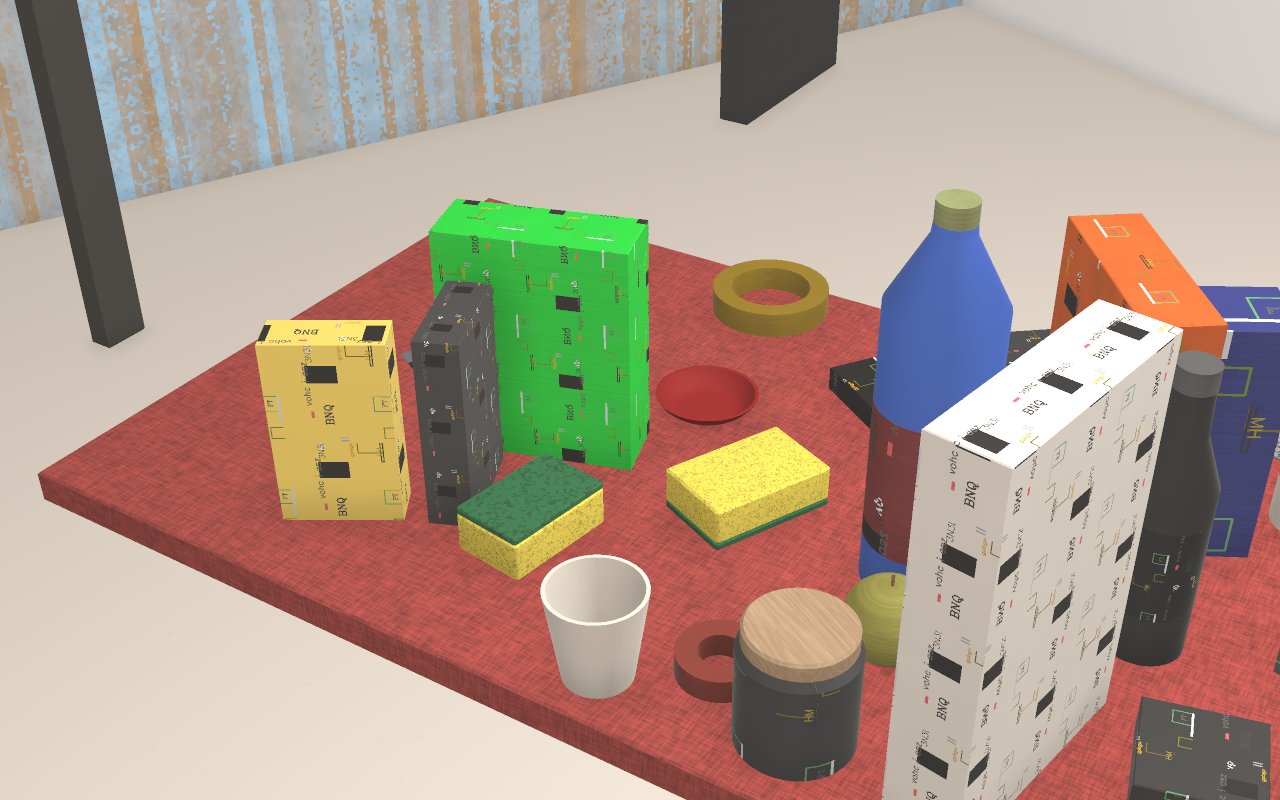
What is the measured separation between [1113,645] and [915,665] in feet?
0.661

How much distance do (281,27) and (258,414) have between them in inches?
102.36

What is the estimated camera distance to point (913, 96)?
4266 millimetres

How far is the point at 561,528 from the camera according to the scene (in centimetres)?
119.6

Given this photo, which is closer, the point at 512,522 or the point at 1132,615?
the point at 1132,615

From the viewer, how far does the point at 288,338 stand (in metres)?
1.163

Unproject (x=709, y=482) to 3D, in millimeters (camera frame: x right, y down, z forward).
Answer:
(54, 64, 1220)

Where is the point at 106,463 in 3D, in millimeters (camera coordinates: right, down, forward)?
(-448, 53, 1314)

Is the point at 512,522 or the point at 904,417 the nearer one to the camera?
the point at 904,417

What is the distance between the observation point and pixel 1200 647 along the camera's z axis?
1111 millimetres

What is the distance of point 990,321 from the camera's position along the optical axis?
1026 millimetres

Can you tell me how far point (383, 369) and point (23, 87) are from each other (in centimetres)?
270.5

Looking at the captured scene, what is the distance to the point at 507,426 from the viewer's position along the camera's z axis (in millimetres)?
1307

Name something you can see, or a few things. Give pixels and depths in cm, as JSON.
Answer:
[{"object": "jar", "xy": [797, 684], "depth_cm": 96.0}, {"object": "bottle", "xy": [1175, 518], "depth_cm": 102.5}]

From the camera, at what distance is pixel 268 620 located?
2460 mm

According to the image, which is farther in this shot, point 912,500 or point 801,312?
point 801,312

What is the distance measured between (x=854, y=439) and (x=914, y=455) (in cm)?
25.8

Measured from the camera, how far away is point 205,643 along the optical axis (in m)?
2.416
